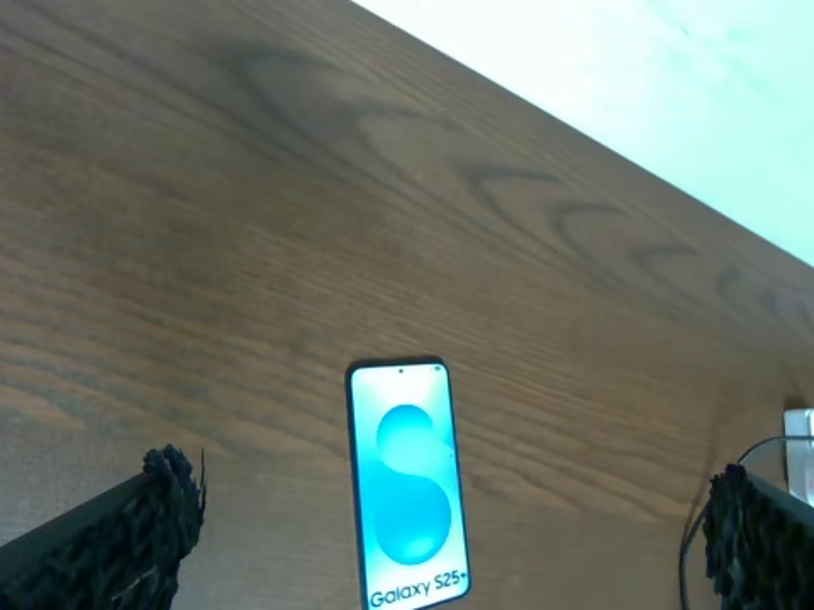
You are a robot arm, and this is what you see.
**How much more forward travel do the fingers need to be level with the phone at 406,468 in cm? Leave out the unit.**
20.9

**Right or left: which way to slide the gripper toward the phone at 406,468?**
left

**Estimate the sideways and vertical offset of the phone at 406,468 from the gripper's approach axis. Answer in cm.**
left by 3.1; down by 18.5

